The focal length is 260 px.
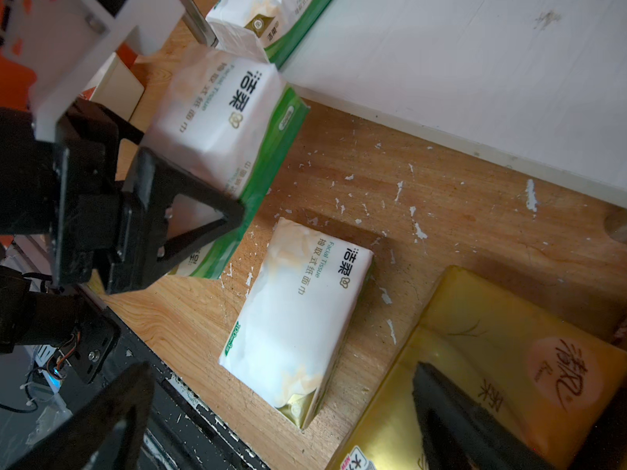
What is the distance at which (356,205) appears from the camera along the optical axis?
0.945 ft

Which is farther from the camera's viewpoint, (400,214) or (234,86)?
(400,214)

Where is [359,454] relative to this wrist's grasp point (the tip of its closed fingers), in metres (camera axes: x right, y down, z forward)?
(0.035, 0.069, 0.062)

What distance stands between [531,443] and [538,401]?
0.018m

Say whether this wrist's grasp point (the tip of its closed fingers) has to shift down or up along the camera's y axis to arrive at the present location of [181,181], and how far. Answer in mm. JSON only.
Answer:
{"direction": "up", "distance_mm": 75}

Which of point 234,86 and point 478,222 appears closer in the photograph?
point 234,86

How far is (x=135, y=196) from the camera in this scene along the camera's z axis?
0.122m

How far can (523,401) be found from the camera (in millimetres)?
144

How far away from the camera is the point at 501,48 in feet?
0.730

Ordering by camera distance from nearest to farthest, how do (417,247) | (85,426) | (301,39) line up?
(85,426) < (417,247) < (301,39)

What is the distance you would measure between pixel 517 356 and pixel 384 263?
0.399 feet

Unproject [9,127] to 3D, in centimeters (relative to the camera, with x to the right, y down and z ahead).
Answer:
(-12.7, -4.2, 9.6)

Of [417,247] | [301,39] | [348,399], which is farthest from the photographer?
[301,39]

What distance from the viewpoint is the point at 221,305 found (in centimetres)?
29.7

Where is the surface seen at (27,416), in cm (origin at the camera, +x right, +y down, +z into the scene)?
(-39.6, 23.5, 32.7)

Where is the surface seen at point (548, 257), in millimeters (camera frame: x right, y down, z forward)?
(182, 16, 227)

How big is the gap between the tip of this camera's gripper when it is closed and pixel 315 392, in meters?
0.115

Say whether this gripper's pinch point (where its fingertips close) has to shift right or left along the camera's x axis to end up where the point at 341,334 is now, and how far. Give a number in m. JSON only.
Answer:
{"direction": "right", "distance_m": 0.030}

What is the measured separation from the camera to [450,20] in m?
0.245

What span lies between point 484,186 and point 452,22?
0.455 ft

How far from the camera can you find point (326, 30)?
0.957ft

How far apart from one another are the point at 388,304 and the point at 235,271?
0.562ft

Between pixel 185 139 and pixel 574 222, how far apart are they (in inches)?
11.63

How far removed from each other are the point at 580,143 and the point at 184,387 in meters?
0.390

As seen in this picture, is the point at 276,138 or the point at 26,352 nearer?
the point at 276,138

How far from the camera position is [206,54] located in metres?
0.162

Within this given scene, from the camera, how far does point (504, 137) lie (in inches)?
7.83
